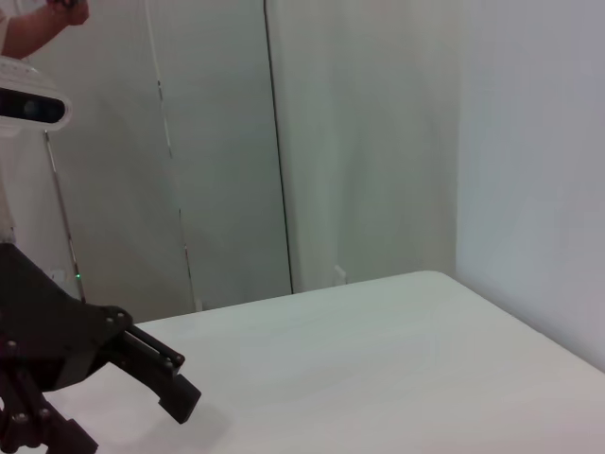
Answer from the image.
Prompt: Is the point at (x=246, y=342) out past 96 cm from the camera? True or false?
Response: false

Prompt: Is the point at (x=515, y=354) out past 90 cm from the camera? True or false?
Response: false

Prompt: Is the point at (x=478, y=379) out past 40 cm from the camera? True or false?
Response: true

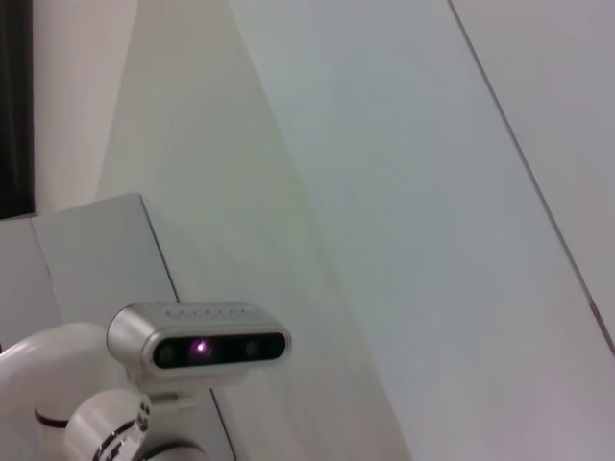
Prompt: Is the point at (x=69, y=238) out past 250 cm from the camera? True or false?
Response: false

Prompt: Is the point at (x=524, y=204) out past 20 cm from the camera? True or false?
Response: true

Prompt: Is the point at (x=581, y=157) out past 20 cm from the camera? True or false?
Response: true

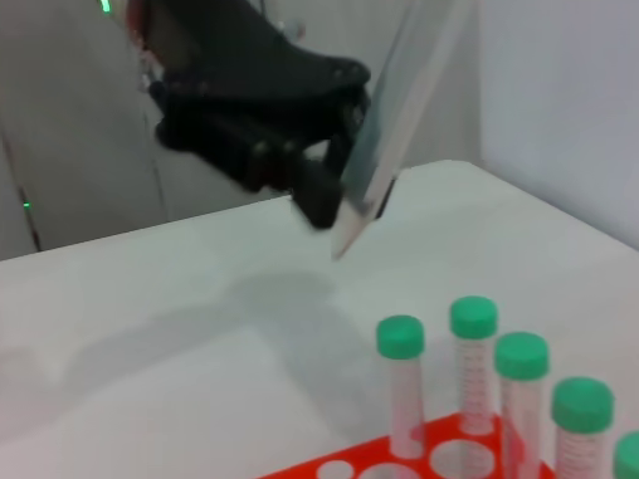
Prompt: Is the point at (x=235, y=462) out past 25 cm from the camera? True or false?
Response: true

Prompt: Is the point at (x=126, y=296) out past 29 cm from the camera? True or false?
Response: true

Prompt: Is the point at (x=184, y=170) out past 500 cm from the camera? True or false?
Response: false

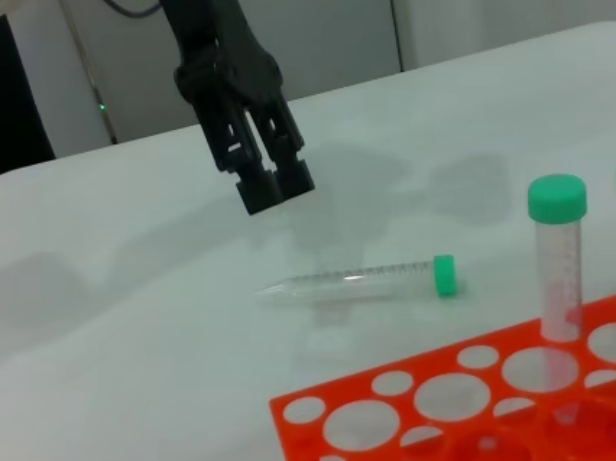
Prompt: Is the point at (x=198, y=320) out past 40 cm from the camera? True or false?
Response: true

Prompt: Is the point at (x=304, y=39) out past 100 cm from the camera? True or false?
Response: true

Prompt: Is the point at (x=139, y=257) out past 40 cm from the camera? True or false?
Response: true

